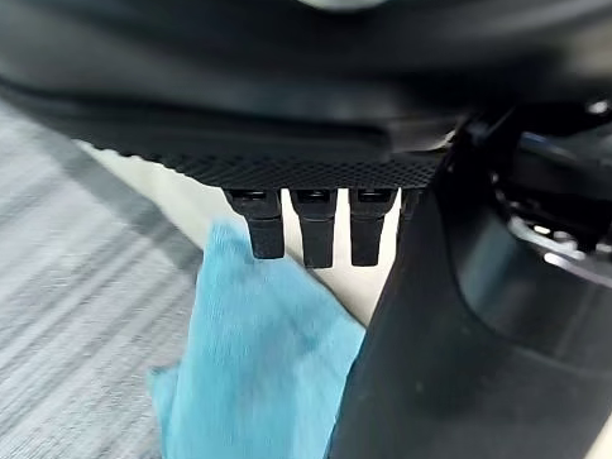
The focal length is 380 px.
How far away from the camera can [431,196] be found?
2.57 inches

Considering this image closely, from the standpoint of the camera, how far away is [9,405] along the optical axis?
1.805 ft

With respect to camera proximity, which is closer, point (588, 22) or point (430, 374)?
point (588, 22)

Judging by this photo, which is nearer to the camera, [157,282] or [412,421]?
[412,421]

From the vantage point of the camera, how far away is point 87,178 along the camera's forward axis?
2.155 ft

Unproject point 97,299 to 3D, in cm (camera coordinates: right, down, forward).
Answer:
(-30.2, 10.2, 60.6)

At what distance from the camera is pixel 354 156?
0.068 m

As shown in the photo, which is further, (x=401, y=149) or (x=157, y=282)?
(x=157, y=282)

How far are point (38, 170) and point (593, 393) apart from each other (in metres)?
0.760

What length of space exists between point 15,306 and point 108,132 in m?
0.650

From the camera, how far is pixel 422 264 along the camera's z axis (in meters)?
0.064

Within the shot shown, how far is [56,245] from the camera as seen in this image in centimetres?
62.1

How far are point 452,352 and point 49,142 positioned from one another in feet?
2.489

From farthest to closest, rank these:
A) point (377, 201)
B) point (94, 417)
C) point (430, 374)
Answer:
point (94, 417), point (377, 201), point (430, 374)

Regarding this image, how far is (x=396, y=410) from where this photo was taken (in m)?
0.070

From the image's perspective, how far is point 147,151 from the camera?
72 millimetres

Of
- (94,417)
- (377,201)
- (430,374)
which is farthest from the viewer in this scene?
(94,417)

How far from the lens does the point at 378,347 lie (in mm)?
75

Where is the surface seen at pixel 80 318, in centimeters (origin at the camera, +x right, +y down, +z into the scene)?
(-32.0, 12.7, 59.4)

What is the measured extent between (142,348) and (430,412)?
1.985ft

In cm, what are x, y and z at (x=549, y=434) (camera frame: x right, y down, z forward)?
(3.9, 3.2, 5.7)

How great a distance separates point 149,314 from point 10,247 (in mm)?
217
